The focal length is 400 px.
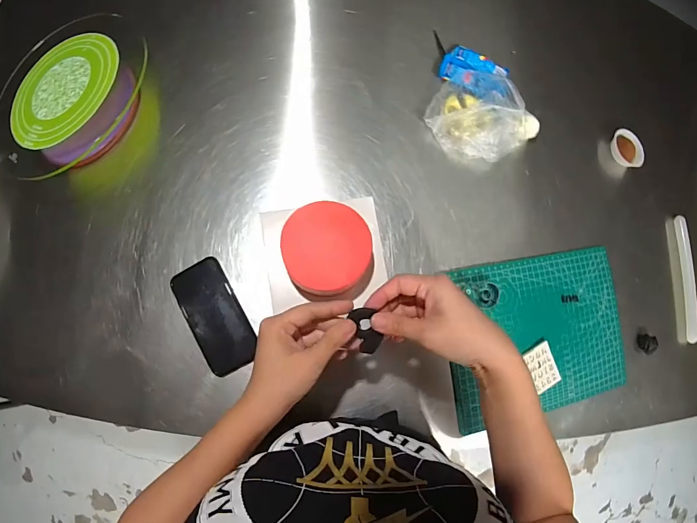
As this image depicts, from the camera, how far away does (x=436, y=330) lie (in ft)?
1.062

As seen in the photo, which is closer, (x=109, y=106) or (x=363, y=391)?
(x=363, y=391)

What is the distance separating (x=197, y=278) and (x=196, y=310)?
45 millimetres

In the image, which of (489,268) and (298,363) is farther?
(489,268)

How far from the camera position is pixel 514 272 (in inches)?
21.19

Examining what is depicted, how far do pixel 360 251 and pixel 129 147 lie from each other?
40.2 centimetres

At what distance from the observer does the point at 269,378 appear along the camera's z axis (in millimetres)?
319

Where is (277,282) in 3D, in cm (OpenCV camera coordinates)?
(-9.2, 2.6, 51.6)

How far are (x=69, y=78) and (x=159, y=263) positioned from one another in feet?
1.097

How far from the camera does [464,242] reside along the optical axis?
0.544 m

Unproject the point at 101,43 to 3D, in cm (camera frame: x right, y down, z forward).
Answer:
(-36.3, -34.3, 46.2)

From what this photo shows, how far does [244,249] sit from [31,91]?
45.4cm

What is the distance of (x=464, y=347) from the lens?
31.7 cm

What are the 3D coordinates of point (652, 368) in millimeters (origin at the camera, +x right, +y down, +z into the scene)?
(522, 164, 522)

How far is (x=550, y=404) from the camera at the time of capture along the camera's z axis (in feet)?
1.657

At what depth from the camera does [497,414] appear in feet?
1.064

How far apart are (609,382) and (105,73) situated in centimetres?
88.7

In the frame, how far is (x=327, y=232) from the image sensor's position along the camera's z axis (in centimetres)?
47.3

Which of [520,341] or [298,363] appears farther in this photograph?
[520,341]

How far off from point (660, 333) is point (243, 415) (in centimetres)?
67.3

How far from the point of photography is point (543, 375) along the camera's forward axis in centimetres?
50.9
